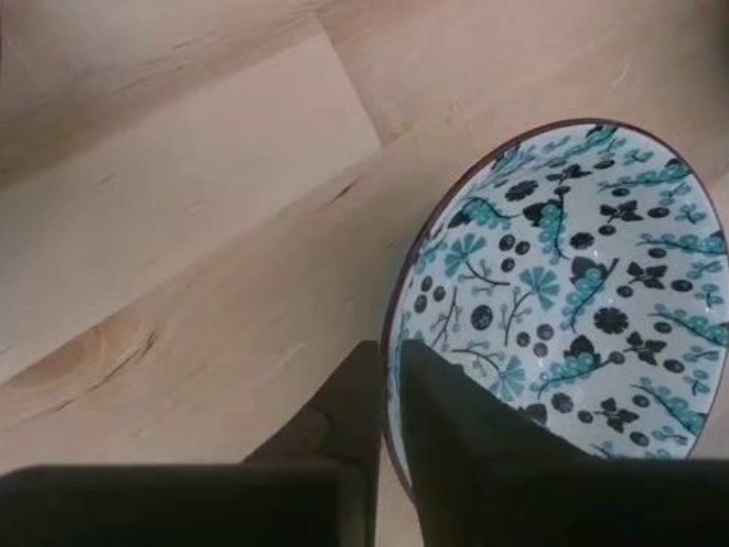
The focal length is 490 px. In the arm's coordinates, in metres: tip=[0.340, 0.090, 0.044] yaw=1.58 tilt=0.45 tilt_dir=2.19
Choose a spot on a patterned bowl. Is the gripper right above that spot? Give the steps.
Patterned bowl: pixel (579, 289)
Where the gripper would land: (316, 316)
Gap right in the image ≈ 0.092 m
Gap up in the image ≈ 0.007 m
Image right, in the arm's axes = (cos(yaw), sin(yaw)) = (cos(1.58), sin(1.58)) = (-0.009, 1.000)
Image up, in the arm's axes = (-sin(yaw), cos(yaw)) = (-1.000, -0.009)
Move = gap right * image right + gap up * image up = 0.092 * (-0.009, 1.000) + 0.007 * (-1.000, -0.009) = (-0.008, 0.092) m
Goal = tip + move = (0.340, 0.090) + (-0.008, 0.092) = (0.332, 0.182) m
Distance to move = sqrt((-0.008)^2 + 0.092^2) = 0.092 m
Lined up (within 0.02 m)? 0.092 >= 0.02, so no
